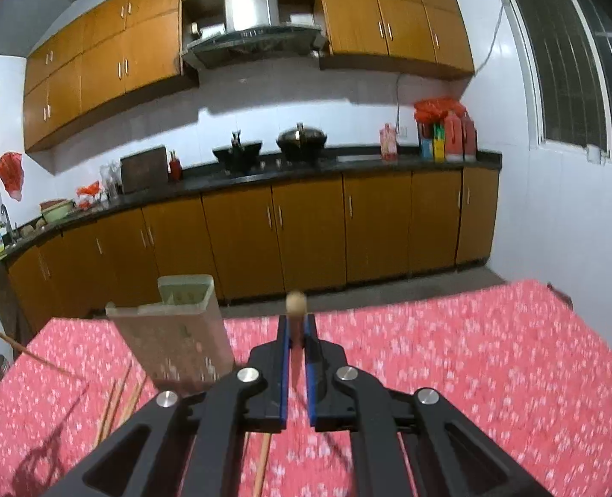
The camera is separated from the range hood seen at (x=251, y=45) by 1.2 m.
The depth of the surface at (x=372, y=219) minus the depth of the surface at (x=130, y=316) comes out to 1.2 m.
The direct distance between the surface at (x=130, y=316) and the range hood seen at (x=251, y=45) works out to 1.6 m.
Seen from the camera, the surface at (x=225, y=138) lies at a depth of 1.7 m.
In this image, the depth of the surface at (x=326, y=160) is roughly 1.6 m.
